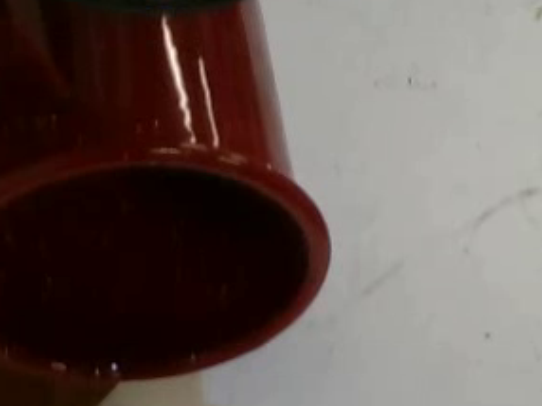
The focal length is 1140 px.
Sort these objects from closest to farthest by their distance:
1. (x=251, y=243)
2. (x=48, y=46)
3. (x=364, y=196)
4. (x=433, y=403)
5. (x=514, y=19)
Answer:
(x=48, y=46) < (x=251, y=243) < (x=433, y=403) < (x=364, y=196) < (x=514, y=19)

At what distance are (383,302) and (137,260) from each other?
97 millimetres

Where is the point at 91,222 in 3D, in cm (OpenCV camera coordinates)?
(-5.3, 0.6, 33.9)

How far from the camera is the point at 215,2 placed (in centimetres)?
20.1

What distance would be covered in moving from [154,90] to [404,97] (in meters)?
0.188

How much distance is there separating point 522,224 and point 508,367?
0.056 meters

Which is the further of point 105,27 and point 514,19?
point 514,19

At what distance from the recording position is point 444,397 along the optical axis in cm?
37.7

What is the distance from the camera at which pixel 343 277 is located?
0.394 meters

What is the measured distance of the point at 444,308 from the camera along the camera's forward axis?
39.4 centimetres

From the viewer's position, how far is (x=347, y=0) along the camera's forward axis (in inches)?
18.00

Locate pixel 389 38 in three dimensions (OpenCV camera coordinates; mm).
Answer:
(45, -63, 451)

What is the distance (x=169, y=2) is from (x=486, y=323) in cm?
22.6

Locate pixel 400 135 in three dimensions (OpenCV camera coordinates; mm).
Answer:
(47, -24, 428)

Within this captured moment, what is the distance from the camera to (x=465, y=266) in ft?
1.324

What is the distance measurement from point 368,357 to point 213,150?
5.64 inches

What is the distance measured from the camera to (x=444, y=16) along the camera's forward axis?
461 mm

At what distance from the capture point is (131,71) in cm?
26.8

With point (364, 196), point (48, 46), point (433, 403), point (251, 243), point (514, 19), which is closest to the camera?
point (48, 46)

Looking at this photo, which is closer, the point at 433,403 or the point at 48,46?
the point at 48,46

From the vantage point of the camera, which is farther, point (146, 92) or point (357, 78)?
point (357, 78)

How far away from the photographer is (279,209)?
282 mm

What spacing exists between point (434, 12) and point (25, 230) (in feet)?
0.670
